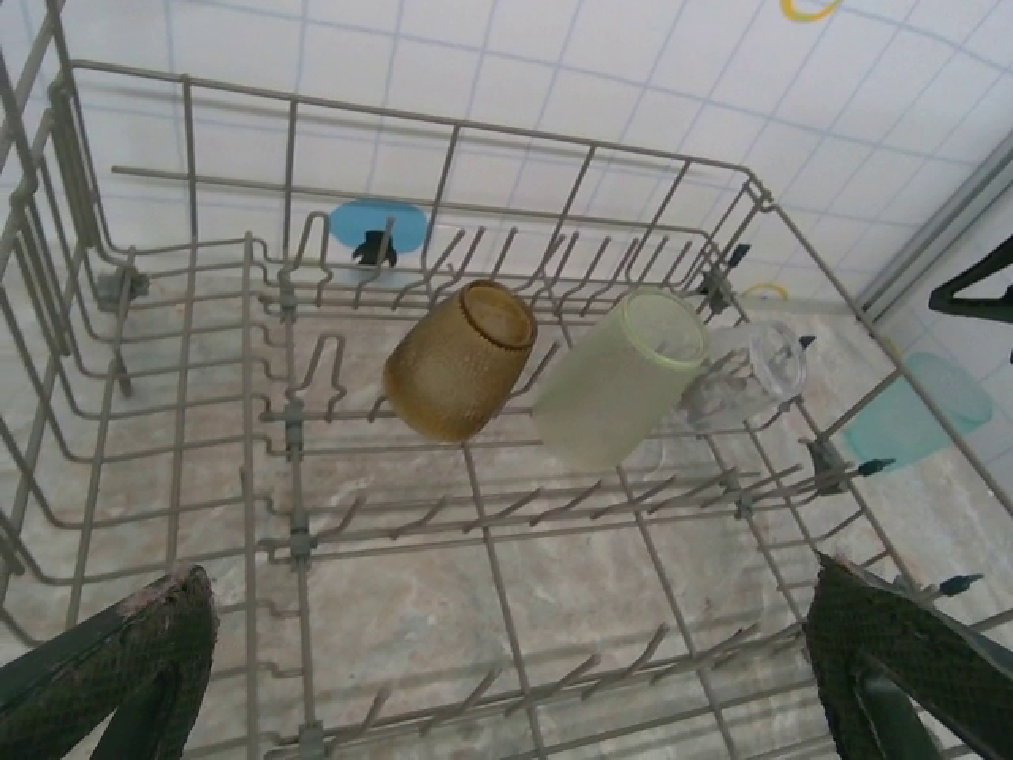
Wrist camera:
(1) Looking at the amber translucent tumbler at [455, 368], how wide is it, in cm? Answer in a sentence.
Solution: It measures about 6.5 centimetres.
(2) Measure the pale green translucent tumbler at [630, 368] for me, longest side. Report lengths in cm. Tell me briefly.
Solution: 13.2 centimetres end to end.
(3) Give an estimate of the overall length of the amber translucent tumbler at [455, 368]. Report lengths in cm. Tell me briefly.
Solution: About 9.5 centimetres, I think.
(4) Estimate the pale green translucent tumbler at [630, 368]'s real width, not how big it looks in the image. Report lengths in cm. Tell me briefly.
Solution: Around 6.8 centimetres across.
(5) The rack at [198, 415] and the pale green translucent tumbler at [630, 368]: distance, in cm? Tell me briefly.
Solution: roughly 28.1 centimetres
(6) For the rack at [198, 415] and the light blue cup at [898, 428], whose distance to the camera is larger? Answer in a sentence.
Solution: My answer is the light blue cup.
